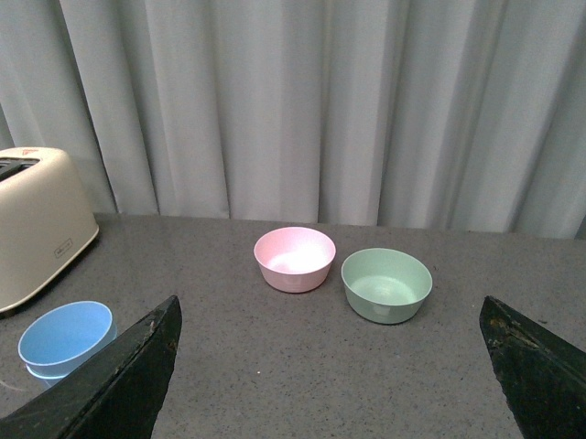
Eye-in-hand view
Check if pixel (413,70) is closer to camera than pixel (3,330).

no

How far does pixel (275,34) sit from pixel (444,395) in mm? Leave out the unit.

511

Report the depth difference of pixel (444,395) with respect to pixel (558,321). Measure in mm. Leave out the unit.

-93

